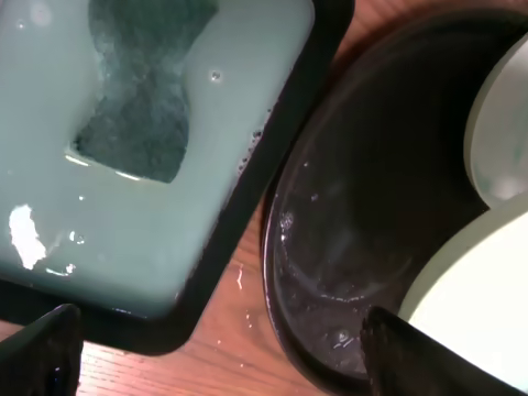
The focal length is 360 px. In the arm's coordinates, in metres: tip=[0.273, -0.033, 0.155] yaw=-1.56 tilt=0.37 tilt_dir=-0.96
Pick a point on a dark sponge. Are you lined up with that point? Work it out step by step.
Dark sponge: pixel (138, 99)
Where the gripper would land: (149, 191)
Gap right in the picture ≈ -0.005 m
Gap up in the picture ≈ 0.061 m
Picture right, in the arm's axes = (cos(yaw), sin(yaw)) = (cos(-1.56), sin(-1.56)) = (0.011, -1.000)
Picture up, in the arm's axes = (-sin(yaw), cos(yaw)) = (1.000, 0.011)
Move = gap right * picture right + gap up * picture up = -0.005 * (0.011, -1.000) + 0.061 * (1.000, 0.011) = (0.061, 0.006) m
Goal = tip + move = (0.273, -0.033) + (0.061, 0.006) = (0.334, -0.027) m
Distance to move = sqrt(0.061^2 + 0.006^2) = 0.061 m
Lined up (within 0.02 m)? 0.061 >= 0.02, so no
